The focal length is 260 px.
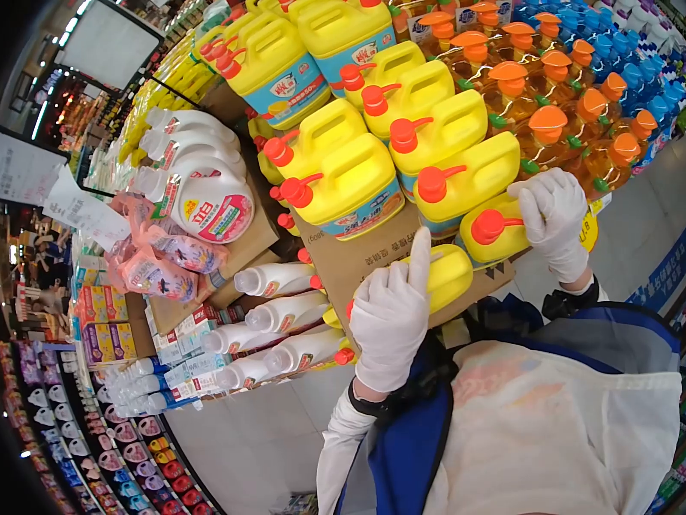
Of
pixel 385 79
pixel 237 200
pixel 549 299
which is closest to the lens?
pixel 549 299

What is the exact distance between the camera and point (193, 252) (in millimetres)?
538

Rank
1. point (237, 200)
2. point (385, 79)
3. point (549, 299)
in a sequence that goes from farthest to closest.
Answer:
point (237, 200) → point (385, 79) → point (549, 299)

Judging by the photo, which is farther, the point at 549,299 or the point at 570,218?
the point at 549,299

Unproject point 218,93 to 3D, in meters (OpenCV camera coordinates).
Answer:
(-0.405, -0.503, 0.639)

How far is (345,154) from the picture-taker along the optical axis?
29.4 cm

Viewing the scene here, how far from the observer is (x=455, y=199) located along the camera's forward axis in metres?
0.28

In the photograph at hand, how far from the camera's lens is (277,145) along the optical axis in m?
0.33

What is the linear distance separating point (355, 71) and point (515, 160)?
263 mm

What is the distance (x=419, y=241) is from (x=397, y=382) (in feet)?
0.51

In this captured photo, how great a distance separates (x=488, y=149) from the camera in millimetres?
239

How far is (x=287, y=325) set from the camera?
1.828 ft

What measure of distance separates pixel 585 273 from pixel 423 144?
0.28 meters

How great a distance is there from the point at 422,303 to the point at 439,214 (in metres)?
0.12

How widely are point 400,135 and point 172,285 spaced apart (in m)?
0.61

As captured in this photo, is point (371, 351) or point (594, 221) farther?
point (594, 221)

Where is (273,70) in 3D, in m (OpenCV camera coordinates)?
(-0.123, -0.303, 0.343)

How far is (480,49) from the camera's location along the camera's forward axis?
245mm

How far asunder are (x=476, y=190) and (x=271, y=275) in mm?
446

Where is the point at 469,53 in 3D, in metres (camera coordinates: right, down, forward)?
(0.170, -0.293, 0.259)

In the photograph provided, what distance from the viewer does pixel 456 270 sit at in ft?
0.78

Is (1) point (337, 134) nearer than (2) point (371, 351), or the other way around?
(2) point (371, 351)

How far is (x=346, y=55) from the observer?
0.33 m
